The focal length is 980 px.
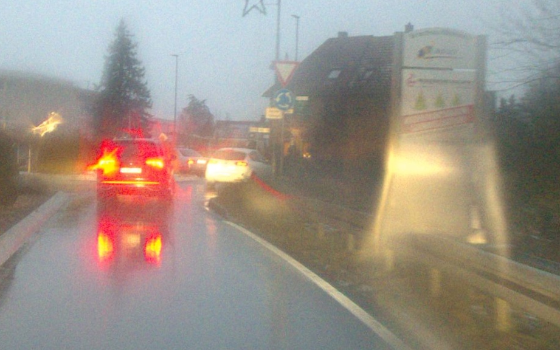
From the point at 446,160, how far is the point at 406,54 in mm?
1419

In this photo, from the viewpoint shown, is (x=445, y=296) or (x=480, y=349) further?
(x=445, y=296)

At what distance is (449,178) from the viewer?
1300 centimetres

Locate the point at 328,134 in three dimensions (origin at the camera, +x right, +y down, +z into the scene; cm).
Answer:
(133, -109, 2761)

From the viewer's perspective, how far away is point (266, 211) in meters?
21.3

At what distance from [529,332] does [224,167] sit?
1075 inches

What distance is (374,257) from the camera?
14.0 meters

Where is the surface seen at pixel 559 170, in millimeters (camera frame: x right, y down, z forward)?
(3165, -51, 11381)

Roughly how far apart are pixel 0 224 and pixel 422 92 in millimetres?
7417

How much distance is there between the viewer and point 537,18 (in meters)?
16.3

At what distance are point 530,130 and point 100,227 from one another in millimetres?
14668

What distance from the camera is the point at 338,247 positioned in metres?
15.5

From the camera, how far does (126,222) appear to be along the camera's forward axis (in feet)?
79.2

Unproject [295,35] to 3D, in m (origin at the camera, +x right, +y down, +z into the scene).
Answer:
(0.43, -3.75, 27.66)

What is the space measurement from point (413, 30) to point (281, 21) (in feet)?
49.0

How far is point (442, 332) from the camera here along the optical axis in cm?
820

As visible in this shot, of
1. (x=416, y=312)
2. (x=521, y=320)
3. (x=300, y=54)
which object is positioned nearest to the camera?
(x=521, y=320)

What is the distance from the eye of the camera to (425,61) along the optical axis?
12977mm

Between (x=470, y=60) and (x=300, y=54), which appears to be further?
(x=300, y=54)

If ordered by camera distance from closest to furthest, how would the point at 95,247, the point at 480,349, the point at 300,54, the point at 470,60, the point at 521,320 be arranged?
1. the point at 480,349
2. the point at 521,320
3. the point at 470,60
4. the point at 95,247
5. the point at 300,54

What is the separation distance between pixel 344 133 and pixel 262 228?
30.9 ft

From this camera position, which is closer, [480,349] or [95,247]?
[480,349]

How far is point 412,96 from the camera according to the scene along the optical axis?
42.5ft
